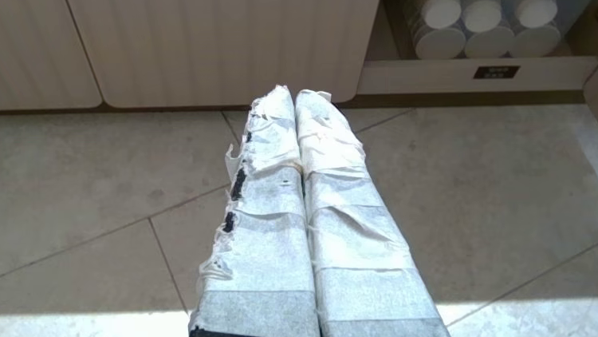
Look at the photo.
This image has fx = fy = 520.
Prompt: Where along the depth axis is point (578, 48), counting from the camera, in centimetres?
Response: 92.8cm

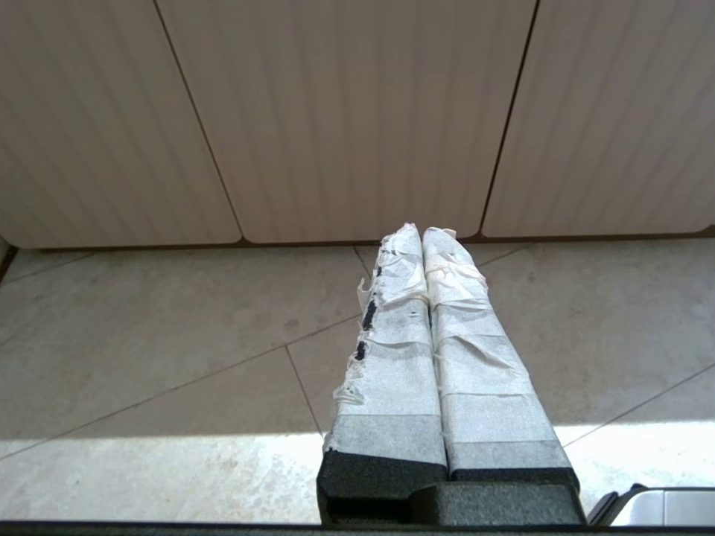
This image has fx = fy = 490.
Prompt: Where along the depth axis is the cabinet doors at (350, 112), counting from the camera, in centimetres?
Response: 65.7cm

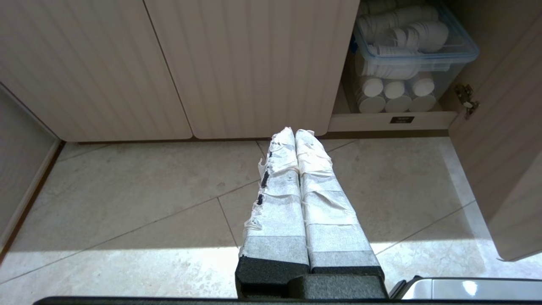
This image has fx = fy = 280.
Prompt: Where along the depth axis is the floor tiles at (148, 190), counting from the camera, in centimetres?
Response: 83.8cm

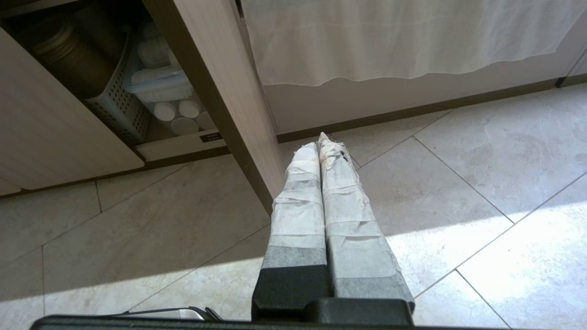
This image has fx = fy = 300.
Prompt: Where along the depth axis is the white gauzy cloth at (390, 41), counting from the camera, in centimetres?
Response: 66.6cm

